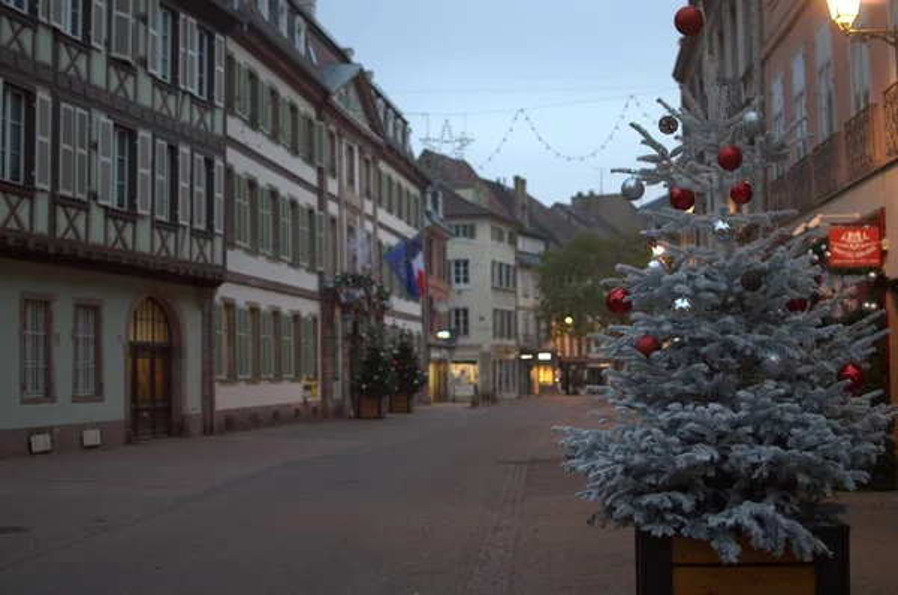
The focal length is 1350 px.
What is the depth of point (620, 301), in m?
7.227
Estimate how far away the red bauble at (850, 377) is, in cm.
691.0
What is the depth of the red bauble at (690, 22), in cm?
743.8
